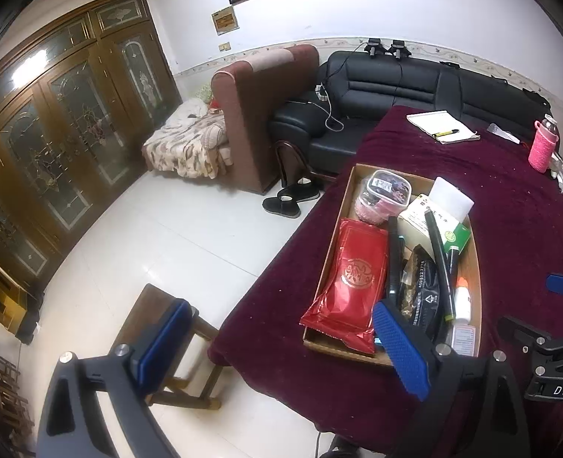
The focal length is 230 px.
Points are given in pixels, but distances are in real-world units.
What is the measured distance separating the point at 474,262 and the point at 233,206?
5.149 ft

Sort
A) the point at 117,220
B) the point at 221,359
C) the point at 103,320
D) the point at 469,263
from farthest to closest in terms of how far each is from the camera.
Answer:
the point at 117,220
the point at 103,320
the point at 221,359
the point at 469,263

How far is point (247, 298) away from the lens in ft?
1.012

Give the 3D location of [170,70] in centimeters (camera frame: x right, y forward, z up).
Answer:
(-149.2, 227.1, 214.0)

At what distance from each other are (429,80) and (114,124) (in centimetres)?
307.8

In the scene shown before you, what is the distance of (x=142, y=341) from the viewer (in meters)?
0.069

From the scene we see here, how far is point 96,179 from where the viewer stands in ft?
6.528

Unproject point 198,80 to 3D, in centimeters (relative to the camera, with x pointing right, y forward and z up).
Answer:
(-102.8, 225.7, 184.3)

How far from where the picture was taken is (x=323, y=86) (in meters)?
1.393

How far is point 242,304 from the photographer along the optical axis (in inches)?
12.01

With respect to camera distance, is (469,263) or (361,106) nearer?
(469,263)

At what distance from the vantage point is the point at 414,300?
0.733 ft

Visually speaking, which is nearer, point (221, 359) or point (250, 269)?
point (221, 359)

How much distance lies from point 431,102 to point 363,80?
48.5 cm

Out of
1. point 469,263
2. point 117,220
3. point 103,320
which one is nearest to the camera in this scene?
point 469,263

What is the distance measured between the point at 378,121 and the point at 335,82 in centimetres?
41.7

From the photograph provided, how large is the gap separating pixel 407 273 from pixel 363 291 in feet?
0.218

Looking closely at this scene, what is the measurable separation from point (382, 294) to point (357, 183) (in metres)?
0.218

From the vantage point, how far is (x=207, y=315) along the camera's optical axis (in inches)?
44.49

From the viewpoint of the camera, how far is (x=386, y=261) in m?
0.256

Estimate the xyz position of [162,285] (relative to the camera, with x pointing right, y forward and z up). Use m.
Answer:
(-0.779, 1.319, -0.362)

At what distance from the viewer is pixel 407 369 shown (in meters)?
0.063

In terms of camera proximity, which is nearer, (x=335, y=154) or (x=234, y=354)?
(x=234, y=354)
